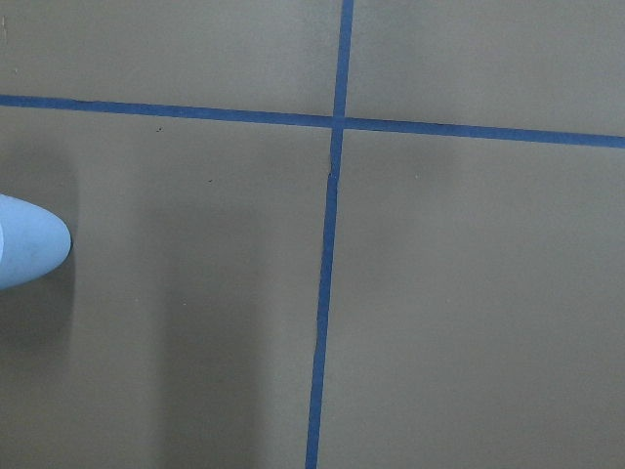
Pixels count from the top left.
Please report the distance between the lens and the point at <211, 286>. I need it in inches. Roughly is fine. Leave out the unit.
16
what depth is the point at <560, 286> at
I need it in inches. Roughly is fine. Leave out the unit.
16
From where this photo was taken, how far away is the point at <531, 219>? I need it in inches. Roughly is fine. Leave out the unit.
16
How far into the scene is the point at <143, 306>, counting from the camera? I need it in inches. Roughly is fine. Leave out the unit.
16
Straight-line distance, the point at <14, 166> to the point at <560, 286>? I need it in inches. Roughly is fine. Leave out the unit.
20
